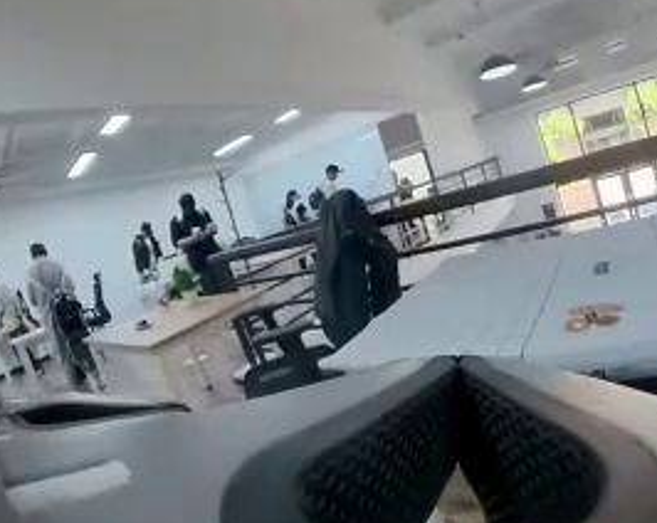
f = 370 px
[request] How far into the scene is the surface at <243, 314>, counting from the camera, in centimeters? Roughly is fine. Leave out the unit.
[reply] 206
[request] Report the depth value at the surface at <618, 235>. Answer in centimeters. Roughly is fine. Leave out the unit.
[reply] 91
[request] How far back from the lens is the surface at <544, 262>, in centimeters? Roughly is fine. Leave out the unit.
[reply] 100
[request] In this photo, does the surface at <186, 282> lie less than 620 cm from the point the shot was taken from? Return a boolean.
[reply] true
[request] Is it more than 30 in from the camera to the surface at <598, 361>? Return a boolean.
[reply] false
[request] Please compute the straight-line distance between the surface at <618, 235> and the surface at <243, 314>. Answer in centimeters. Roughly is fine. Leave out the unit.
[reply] 177
